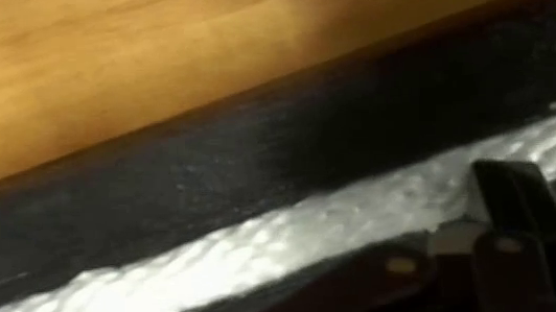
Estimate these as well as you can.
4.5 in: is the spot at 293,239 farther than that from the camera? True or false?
True
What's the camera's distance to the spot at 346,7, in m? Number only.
0.214
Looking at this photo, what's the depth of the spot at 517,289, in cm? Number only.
10.9
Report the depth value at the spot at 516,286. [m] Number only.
0.110
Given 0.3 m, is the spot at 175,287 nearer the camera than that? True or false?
True
